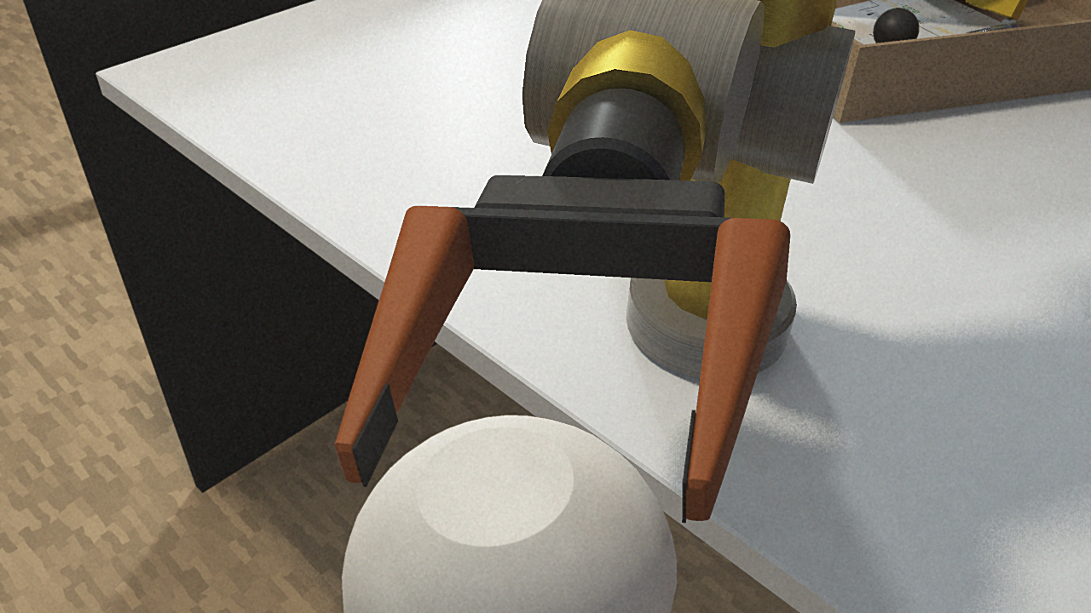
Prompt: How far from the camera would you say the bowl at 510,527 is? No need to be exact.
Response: 21 cm

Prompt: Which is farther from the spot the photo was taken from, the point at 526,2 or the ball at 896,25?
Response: the point at 526,2

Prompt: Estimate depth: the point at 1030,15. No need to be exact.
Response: 105 cm

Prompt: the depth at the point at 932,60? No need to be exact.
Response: 84 cm

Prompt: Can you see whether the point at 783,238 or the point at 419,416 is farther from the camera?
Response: the point at 419,416

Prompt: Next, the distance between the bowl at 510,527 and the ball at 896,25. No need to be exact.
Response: 82 cm

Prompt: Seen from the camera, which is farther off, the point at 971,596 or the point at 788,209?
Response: the point at 788,209

